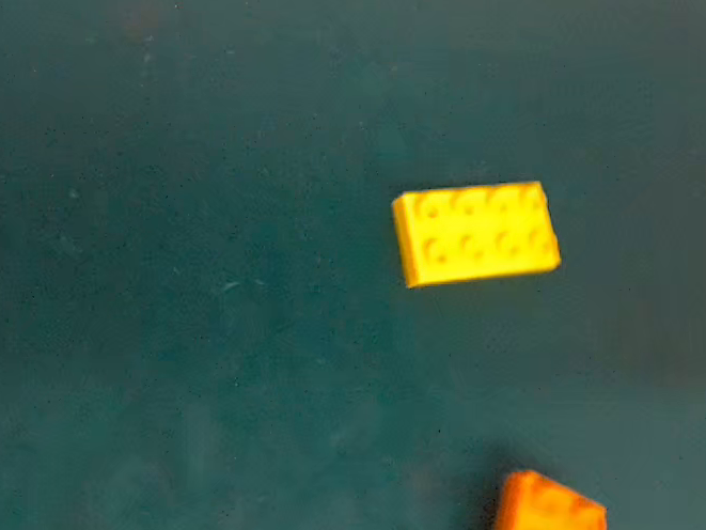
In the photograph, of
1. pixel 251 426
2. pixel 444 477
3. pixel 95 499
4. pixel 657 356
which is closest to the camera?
pixel 95 499

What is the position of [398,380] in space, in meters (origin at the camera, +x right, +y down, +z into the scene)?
(0.015, 0.038, 0.269)

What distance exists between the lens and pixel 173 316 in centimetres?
23.7

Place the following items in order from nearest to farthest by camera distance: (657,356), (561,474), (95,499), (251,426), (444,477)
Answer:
(95,499) → (251,426) → (444,477) → (561,474) → (657,356)

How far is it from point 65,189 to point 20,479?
8.5cm

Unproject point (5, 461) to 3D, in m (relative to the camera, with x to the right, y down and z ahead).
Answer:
(-0.103, 0.054, 0.206)

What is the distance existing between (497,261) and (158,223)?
0.135 m

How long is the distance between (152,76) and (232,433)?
0.397 feet

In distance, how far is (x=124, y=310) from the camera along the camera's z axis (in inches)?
9.05

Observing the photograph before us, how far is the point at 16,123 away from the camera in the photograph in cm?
22.6

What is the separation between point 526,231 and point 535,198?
0.015 m

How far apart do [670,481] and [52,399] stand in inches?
9.54

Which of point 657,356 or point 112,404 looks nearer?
point 112,404

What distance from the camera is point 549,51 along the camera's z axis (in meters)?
0.344

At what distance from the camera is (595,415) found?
12.01 inches

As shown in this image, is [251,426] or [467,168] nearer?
[251,426]

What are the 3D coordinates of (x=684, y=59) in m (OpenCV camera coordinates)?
(0.169, -0.102, 0.387)

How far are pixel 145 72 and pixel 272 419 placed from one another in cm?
12.4

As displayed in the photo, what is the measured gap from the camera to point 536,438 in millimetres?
289

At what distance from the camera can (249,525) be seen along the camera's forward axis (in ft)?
0.769

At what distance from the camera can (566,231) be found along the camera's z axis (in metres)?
0.321

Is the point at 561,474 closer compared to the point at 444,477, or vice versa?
the point at 444,477

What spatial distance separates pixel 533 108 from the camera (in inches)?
13.01
